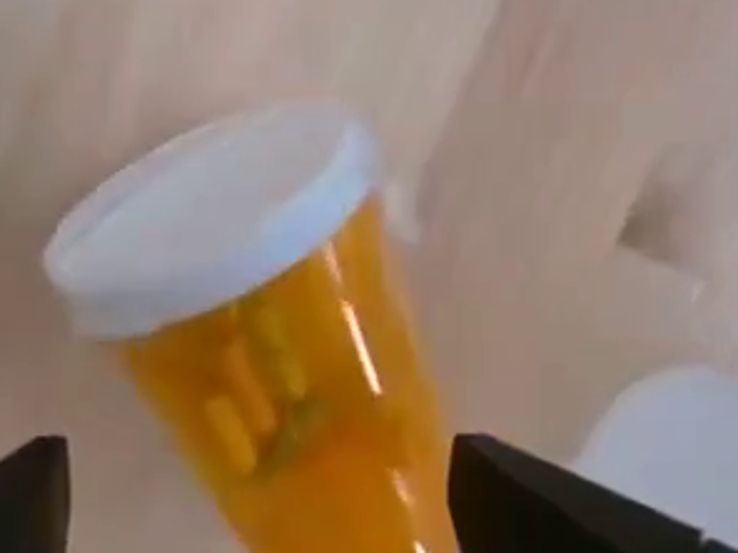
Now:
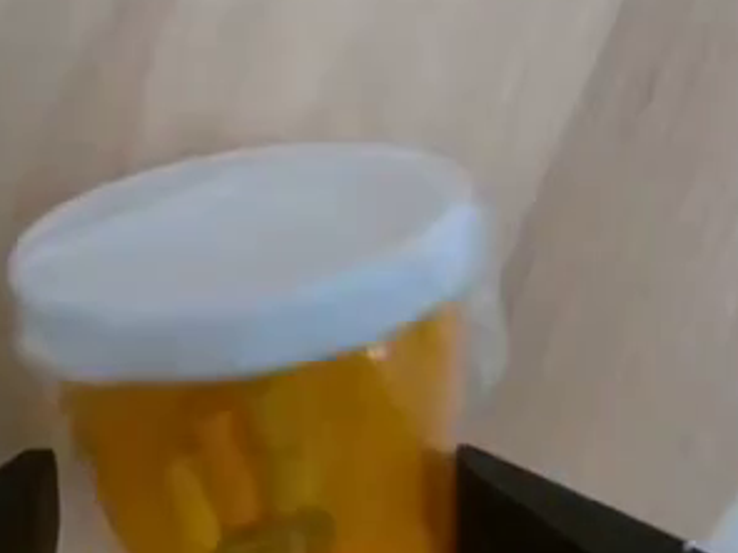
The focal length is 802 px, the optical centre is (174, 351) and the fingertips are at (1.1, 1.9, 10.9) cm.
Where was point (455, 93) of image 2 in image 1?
[370, 61]
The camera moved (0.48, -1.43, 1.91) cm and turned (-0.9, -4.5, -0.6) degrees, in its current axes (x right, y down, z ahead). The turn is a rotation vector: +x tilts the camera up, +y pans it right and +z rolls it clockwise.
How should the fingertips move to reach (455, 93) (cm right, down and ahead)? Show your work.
Same point in image 1: (370, 61)
Lens distortion: small
Without the rotation = (370, 61) rotated by (0.9, 4.5, 0.6) degrees = (443, 42)
Shift in y = 42 - 93 = -51 px
Pixels from centre = 42 - 351 = -309 px
Depth = (focal length * move down - pixels from centre * move ahead) / shift = (802 * (-1.43) - (-309) * 1.91) / (-51) = (-1146.86 - (-590.19)) / (-51) = -556.67 / (-51) = 10.9 cm
Right of the camera = (x - centre x) * depth / focal length = (455 - 174) * 10.9 / 802 = 3.8 cm
Down from the camera = (y - centre y) * depth / focal length = (93 - 351) * 10.9 / 802 = -3.5 cm
From the fingertips = (right, down, depth) - fingertips = (3.8, -3.5, 10.9) - (1.1, 1.9, 10.9) = (2.7, -5.4, 0.0) cm
Between the fingers? no
